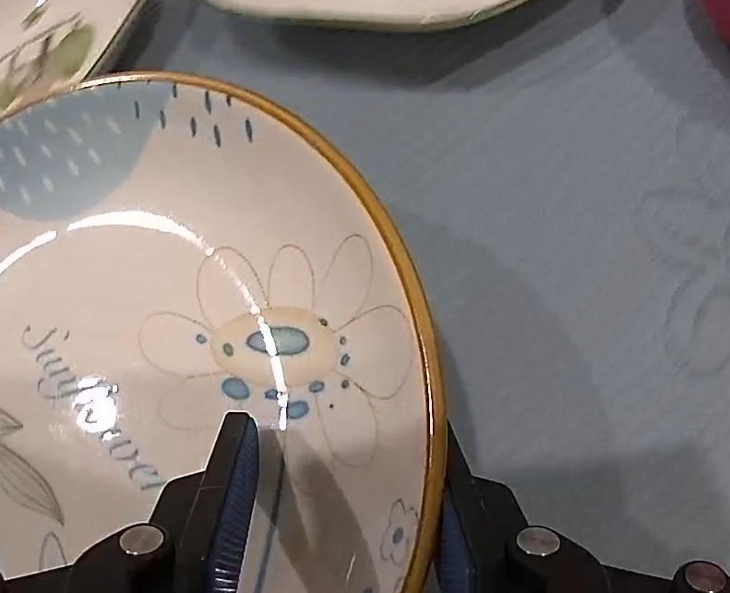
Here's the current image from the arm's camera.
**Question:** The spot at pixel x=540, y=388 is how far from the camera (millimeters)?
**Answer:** 148

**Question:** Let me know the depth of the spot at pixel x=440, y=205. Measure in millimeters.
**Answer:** 171

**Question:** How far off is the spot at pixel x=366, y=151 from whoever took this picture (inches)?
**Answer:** 7.2

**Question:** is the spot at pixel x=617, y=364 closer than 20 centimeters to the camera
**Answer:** Yes.

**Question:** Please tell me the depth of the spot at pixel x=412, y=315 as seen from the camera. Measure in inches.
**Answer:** 3.8

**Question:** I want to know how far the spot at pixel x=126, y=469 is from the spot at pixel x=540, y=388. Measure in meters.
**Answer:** 0.107

